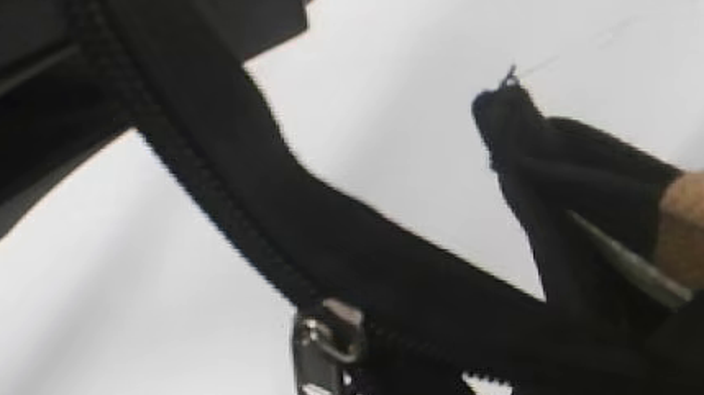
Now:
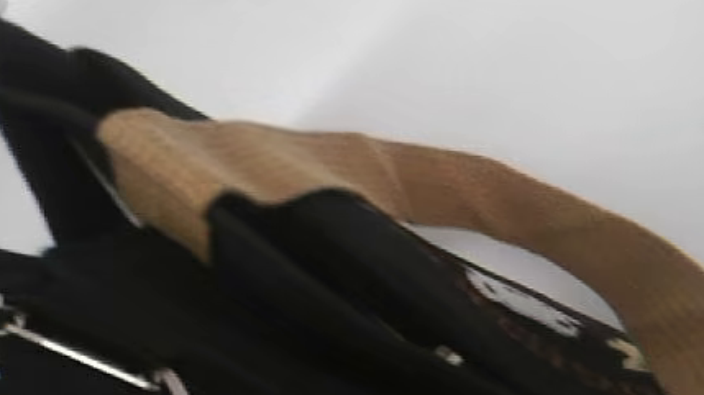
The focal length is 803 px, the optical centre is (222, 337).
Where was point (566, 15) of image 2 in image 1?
out of view
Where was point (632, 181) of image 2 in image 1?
out of view
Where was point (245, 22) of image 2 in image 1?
[609, 91]
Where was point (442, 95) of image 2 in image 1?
out of view
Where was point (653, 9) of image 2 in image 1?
out of view
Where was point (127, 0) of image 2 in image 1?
[461, 98]
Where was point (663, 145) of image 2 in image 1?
out of view
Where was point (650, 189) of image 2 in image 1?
out of view
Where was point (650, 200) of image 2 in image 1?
out of view
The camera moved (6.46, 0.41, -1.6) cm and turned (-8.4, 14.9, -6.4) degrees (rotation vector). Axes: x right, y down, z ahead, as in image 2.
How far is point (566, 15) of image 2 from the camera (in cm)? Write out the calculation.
Same point in image 1: out of view, so can't triangulate
Estimated depth ≈ 28.8 cm
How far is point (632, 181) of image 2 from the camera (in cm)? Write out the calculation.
Same point in image 1: out of view, so can't triangulate
Estimated depth ≈ 27.5 cm
